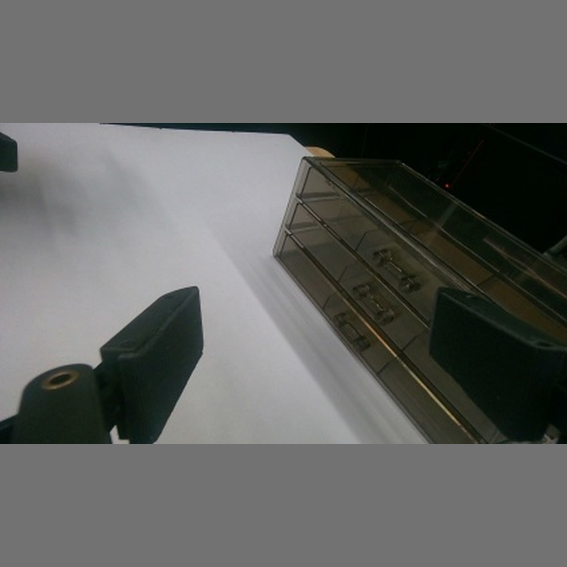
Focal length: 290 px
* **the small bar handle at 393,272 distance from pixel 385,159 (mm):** 157
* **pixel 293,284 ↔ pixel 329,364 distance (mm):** 87
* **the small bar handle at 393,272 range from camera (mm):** 188
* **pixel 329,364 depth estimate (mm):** 226
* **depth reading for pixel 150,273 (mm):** 243
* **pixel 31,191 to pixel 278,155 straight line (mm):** 351
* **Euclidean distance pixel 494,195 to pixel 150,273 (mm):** 1633
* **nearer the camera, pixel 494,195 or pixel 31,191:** pixel 31,191
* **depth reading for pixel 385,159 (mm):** 289
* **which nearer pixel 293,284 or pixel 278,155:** pixel 293,284
